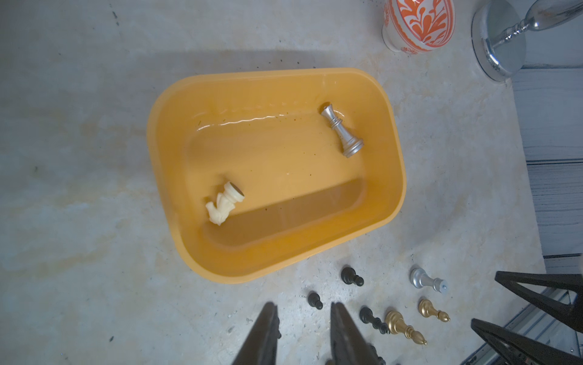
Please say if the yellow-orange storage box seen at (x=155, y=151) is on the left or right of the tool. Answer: Left.
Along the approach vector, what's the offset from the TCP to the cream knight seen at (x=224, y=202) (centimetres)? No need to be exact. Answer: Roughly 12 centimetres.
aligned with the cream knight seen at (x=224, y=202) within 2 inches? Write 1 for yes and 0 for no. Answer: 0
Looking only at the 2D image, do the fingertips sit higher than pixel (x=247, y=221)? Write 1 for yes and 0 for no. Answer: 0.
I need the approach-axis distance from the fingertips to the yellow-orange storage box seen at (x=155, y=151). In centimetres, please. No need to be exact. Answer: Roughly 9 centimetres.
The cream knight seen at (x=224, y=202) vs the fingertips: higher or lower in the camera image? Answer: Higher.
